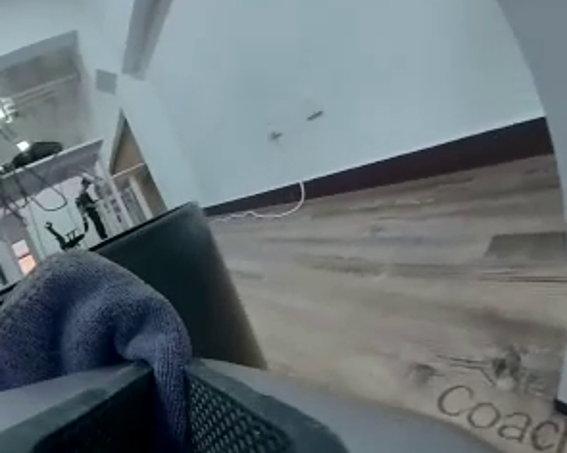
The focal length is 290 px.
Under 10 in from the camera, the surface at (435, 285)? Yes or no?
no
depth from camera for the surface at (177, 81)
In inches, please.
68.5
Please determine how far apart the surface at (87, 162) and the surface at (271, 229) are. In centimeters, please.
116.3
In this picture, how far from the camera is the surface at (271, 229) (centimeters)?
112.8
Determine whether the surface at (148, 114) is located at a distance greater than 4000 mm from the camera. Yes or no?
no
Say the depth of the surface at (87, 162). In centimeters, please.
138.3
